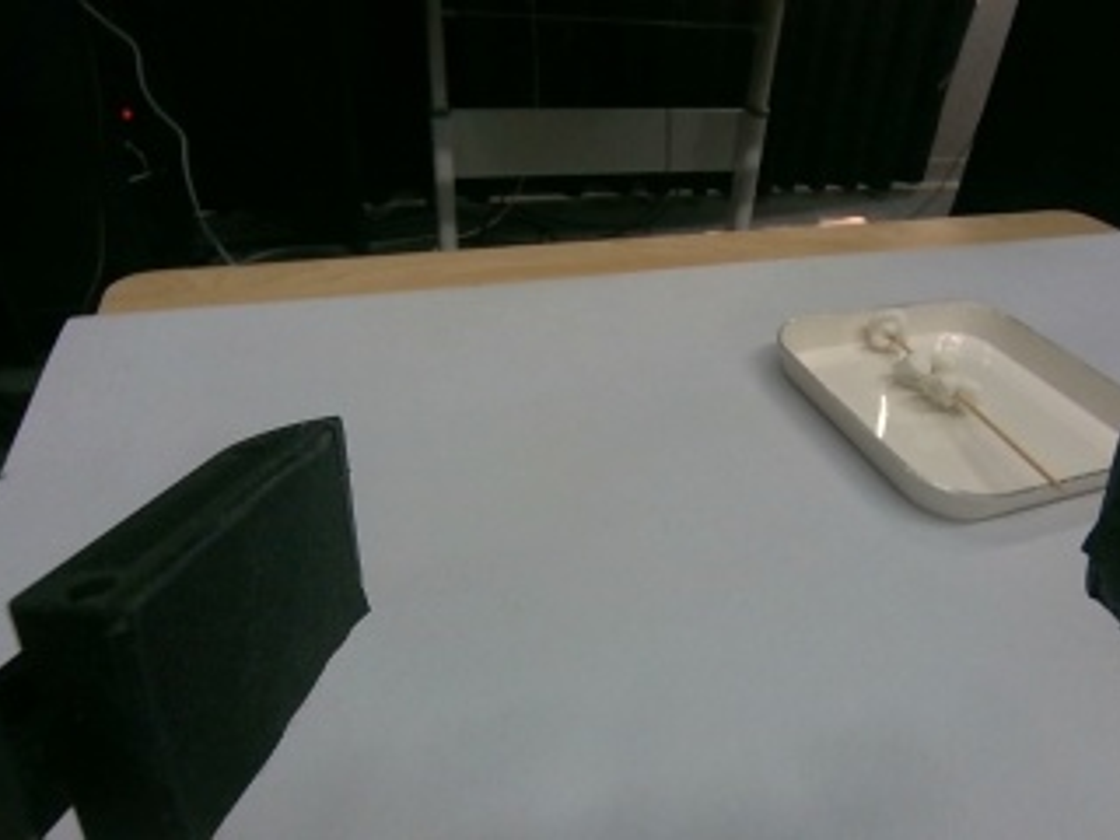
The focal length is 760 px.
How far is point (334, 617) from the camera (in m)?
0.085
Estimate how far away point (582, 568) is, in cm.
26.8
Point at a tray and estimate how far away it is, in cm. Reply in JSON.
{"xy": [1072, 484], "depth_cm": 31.1}
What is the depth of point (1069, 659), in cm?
25.3
